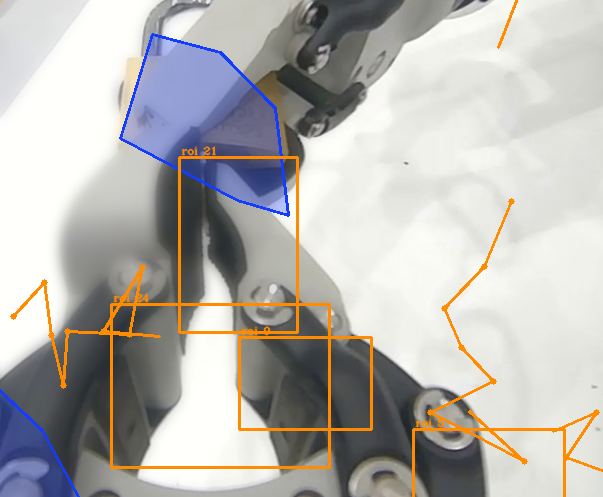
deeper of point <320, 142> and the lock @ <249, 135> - point <320, 142>
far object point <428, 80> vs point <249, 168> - point <428, 80>
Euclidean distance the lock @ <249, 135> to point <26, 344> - 28.0 centimeters
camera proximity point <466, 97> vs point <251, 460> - point <251, 460>
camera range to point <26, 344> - 32.0 centimeters
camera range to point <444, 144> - 34.6 centimeters
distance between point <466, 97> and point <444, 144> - 4.9 centimeters
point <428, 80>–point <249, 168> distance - 29.2 centimeters
